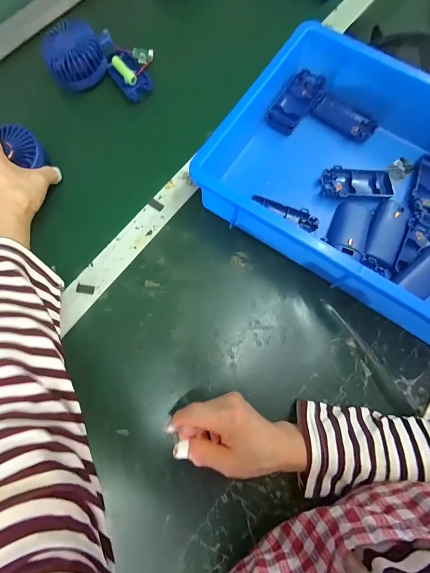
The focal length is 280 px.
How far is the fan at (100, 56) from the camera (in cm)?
42.7
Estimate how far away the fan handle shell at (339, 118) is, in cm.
42.1
